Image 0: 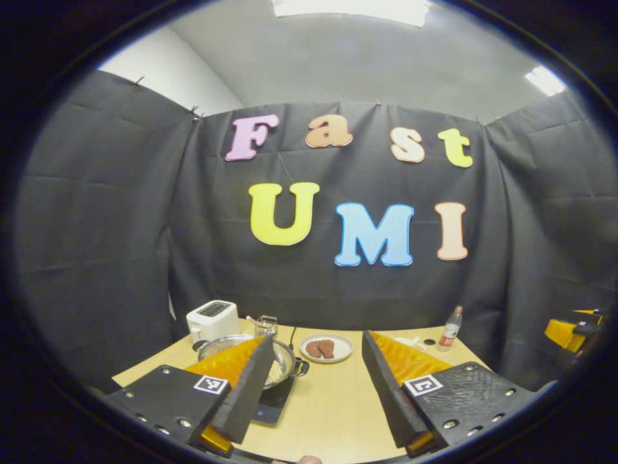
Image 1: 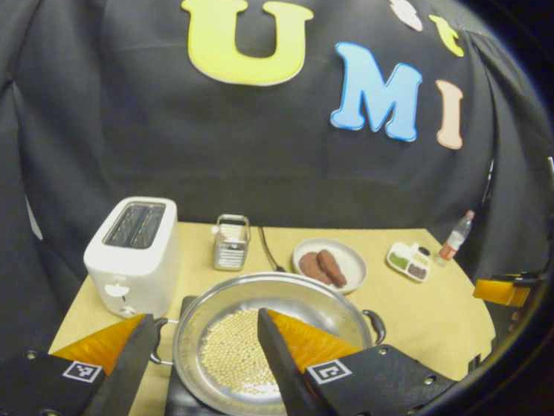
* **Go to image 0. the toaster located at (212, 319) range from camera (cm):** 62
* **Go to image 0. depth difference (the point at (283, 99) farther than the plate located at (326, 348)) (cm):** 124
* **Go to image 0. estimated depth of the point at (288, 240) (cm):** 95
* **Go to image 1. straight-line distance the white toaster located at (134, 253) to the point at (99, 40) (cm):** 60
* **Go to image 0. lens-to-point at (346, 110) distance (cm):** 97
